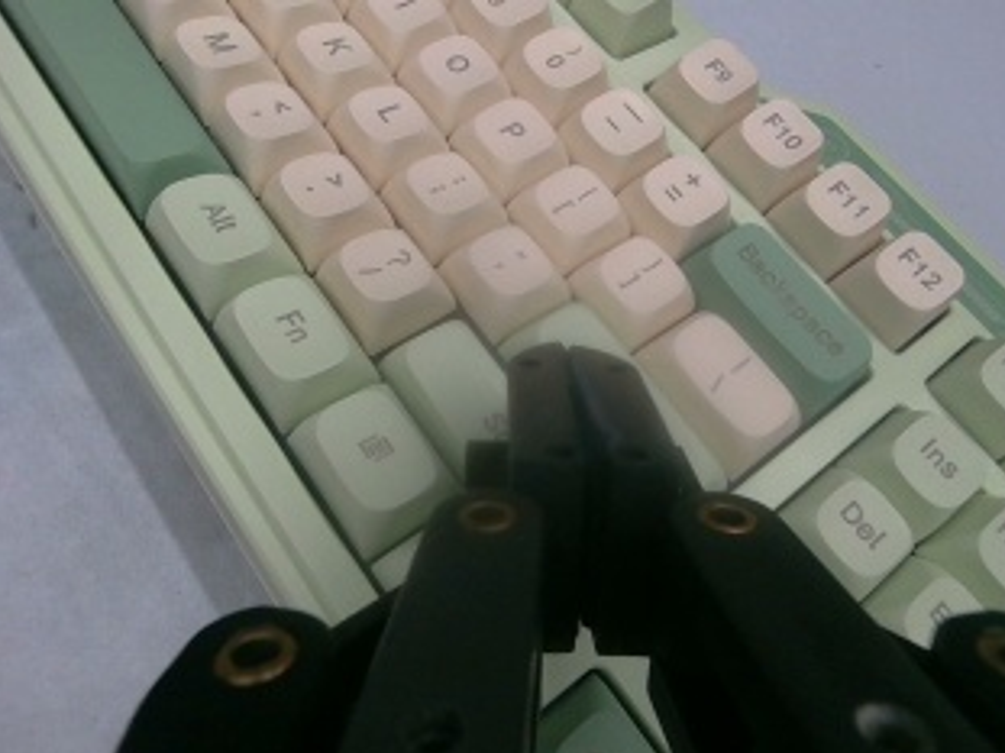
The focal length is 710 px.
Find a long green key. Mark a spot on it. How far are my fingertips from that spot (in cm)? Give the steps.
Where the fingertips would meet: at (564, 428), depth ≈ 11.2 cm
Long green key: at (137, 121), depth ≈ 11.9 cm
Forward = object depth - fingertip depth = 11.9 - 11.2 = 0.7 cm
Right of the fingertips ≈ -7.2 cm
Down from the fingertips ≈ -5.2 cm
Straight-line distance = √(forward² + right² + down²) = √(0.7² + (-7.2)² + (-5.2)²) = 8.9 cm
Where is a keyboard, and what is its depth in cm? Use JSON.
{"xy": [376, 192], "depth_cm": 12.8}
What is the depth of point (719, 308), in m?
0.126
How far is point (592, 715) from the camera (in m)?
0.085
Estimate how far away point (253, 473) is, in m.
0.104
